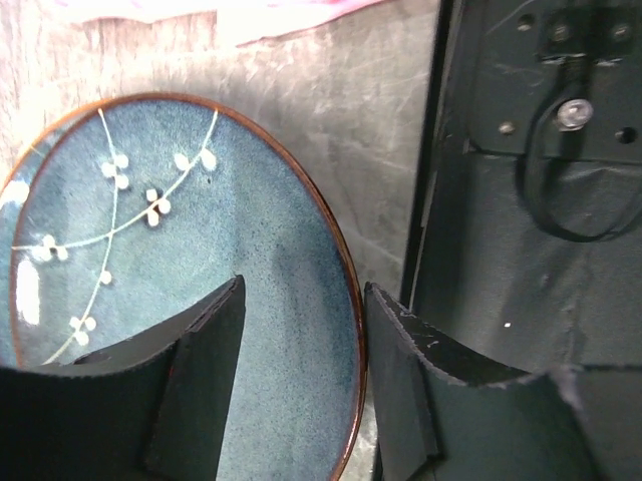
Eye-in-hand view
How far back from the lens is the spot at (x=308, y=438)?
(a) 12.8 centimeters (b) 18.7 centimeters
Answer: (b)
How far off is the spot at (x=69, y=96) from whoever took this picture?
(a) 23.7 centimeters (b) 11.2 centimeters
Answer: (a)
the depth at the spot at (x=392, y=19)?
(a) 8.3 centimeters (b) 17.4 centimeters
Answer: (b)
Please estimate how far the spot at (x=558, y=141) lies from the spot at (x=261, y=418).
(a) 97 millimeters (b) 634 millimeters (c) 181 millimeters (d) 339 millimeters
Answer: (c)
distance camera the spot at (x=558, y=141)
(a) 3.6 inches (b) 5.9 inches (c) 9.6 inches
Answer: (b)
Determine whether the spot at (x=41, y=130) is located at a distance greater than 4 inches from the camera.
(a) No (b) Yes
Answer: (b)
